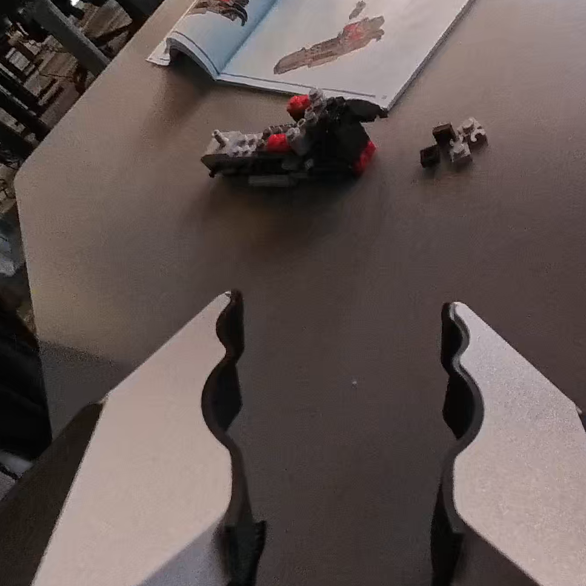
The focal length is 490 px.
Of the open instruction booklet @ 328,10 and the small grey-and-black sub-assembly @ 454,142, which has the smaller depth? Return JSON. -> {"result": "small grey-and-black sub-assembly"}
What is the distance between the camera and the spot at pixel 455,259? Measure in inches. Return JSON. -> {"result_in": 7.3}
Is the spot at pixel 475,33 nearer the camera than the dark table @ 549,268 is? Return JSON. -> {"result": false}
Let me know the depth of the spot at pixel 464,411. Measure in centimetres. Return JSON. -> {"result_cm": 9.5}
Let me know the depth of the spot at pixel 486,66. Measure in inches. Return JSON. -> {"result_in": 9.1}
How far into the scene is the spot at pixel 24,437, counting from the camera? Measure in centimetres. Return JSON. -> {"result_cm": 30.0}
